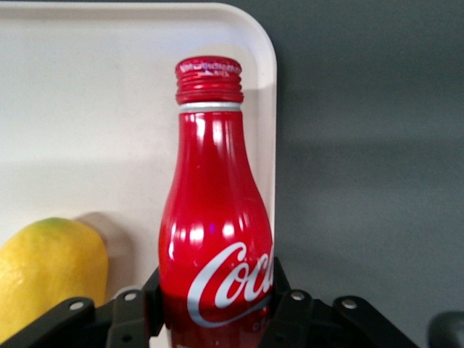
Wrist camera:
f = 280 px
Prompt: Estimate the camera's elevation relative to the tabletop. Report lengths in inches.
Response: 6.9 inches

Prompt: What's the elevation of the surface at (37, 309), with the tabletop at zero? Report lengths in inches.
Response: 2.1 inches

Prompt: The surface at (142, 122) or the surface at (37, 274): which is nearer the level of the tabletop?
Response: the surface at (142, 122)

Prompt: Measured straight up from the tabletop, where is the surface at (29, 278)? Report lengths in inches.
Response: 2.0 inches

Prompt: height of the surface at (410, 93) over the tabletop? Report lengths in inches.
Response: 0.0 inches

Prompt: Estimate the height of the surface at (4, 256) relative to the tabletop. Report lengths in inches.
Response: 1.8 inches

